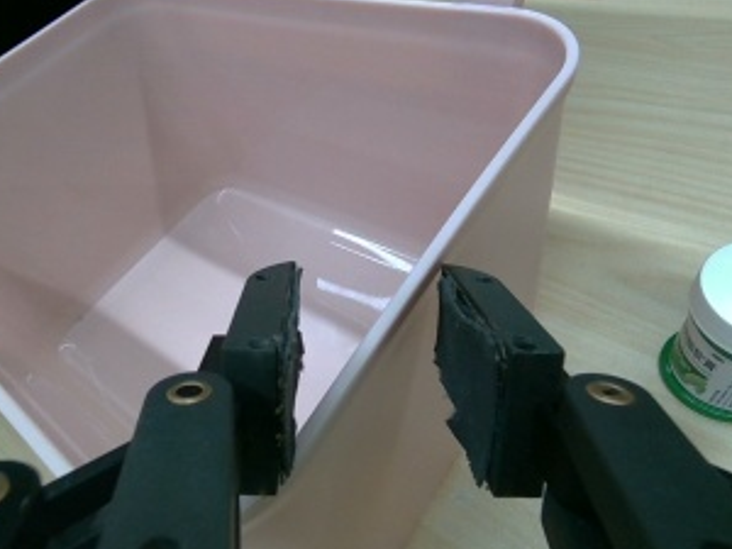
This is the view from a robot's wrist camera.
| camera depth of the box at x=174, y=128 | 28.1cm |
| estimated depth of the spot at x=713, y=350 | 17.6cm |
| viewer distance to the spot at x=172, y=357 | 25.3cm |
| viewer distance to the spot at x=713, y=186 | 26.4cm |
